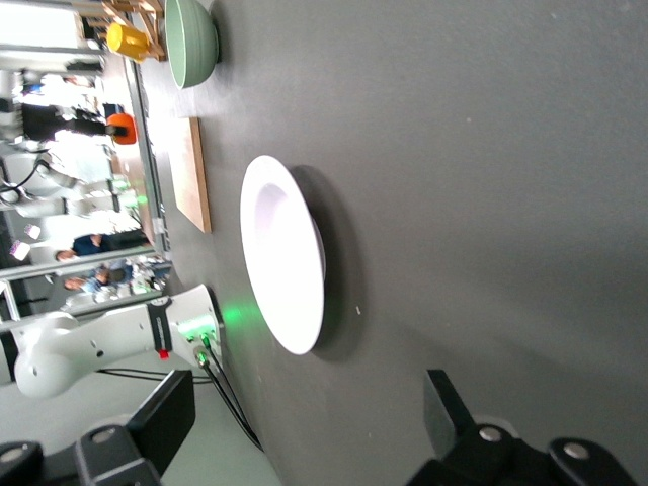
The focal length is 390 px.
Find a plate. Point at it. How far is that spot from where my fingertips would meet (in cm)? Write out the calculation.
Where the fingertips would meet: pixel (301, 387), depth: about 16.4 cm
Plate: pixel (281, 243), depth: about 46.6 cm
Forward = object depth - fingertip depth = 46.6 - 16.4 = 30.2 cm
Right of the fingertips: about -4.3 cm
Down from the fingertips: about -6.1 cm
Distance = sqrt(forward^2 + right^2 + down^2) = sqrt(30.2^2 + (-4.3)^2 + (-6.1)^2) = 31.1 cm
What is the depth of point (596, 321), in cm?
17.9
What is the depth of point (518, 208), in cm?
20.3
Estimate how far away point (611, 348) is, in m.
0.17
